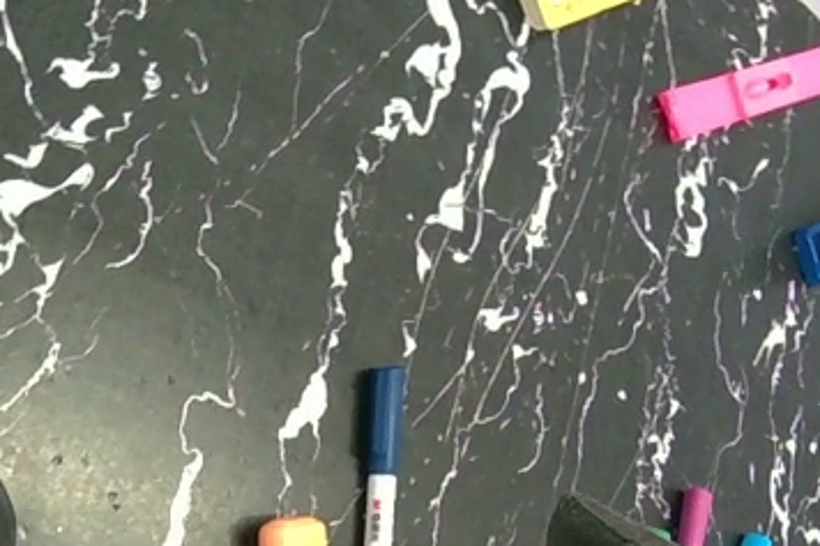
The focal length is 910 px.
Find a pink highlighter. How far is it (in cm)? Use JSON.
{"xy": [745, 95], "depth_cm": 46.6}
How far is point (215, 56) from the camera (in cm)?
31.9
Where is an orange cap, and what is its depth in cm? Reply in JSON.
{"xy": [293, 544], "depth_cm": 29.5}
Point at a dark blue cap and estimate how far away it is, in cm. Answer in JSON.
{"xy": [385, 383], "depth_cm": 33.0}
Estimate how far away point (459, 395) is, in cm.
36.1
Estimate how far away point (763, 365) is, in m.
0.469
